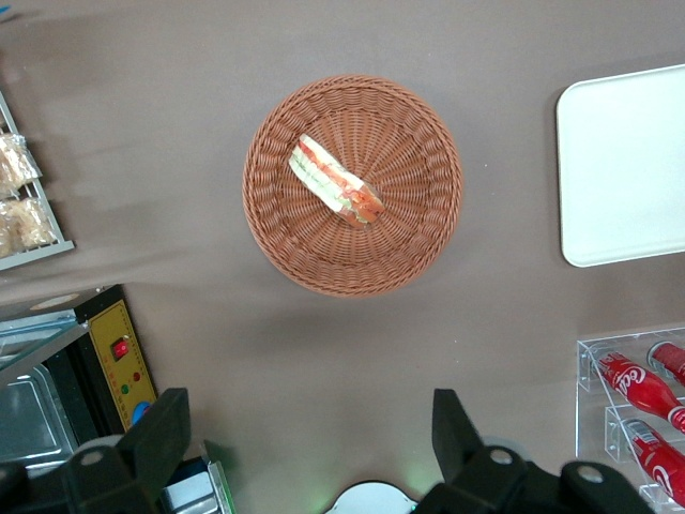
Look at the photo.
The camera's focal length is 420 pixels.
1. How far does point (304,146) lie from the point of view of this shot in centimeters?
57.1 cm
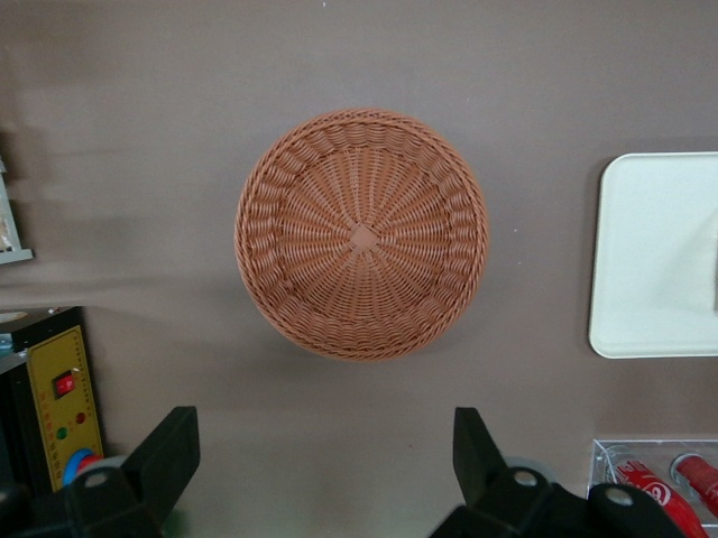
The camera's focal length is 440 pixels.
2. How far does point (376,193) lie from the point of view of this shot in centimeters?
53.5 cm
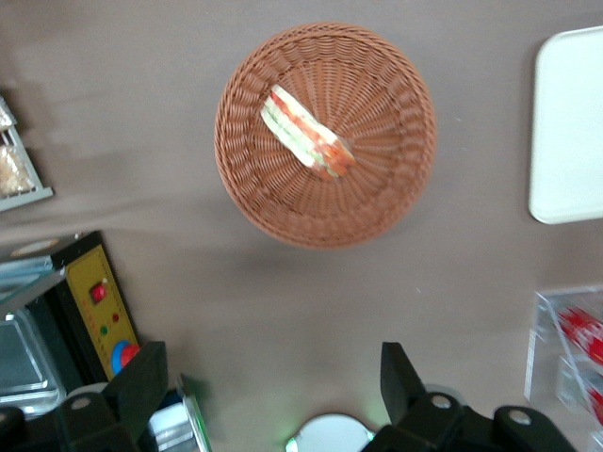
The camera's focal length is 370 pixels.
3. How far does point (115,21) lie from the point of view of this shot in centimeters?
49.4 cm
